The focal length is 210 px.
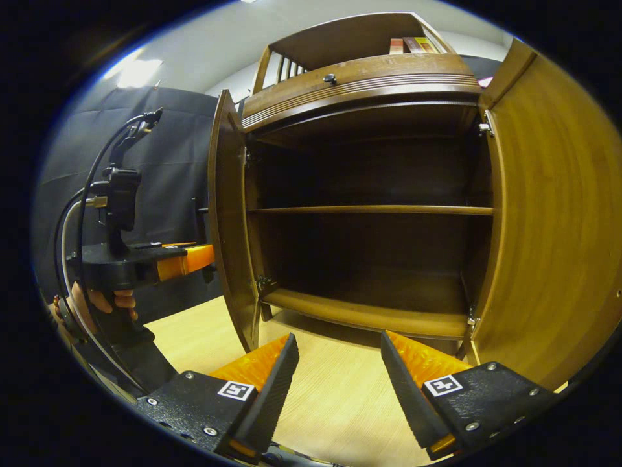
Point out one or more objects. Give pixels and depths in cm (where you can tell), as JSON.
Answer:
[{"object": "pale floor", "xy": [330, 402]}, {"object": "shoe cabinet", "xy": [368, 85], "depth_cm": 29.4}]

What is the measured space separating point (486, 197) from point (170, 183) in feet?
4.68

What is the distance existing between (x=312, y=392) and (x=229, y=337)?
1.060 ft

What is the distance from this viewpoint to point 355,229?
0.75 m

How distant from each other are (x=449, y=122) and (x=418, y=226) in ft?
1.27

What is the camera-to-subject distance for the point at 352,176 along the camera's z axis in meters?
0.69

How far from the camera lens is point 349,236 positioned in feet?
2.51

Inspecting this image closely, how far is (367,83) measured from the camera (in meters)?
0.30

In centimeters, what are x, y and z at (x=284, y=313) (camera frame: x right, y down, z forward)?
(-9.6, 31.2, 66.5)

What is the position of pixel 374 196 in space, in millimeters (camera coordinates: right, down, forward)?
(212, -141, 663)

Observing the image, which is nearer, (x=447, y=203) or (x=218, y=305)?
(x=447, y=203)

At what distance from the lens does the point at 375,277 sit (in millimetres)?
655

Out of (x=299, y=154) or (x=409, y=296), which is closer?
(x=409, y=296)

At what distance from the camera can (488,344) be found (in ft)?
0.54

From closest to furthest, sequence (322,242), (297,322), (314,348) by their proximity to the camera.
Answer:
1. (314,348)
2. (297,322)
3. (322,242)

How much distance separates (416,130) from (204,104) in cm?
141.0

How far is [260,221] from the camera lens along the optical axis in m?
0.56

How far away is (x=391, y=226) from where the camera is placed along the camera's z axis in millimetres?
663
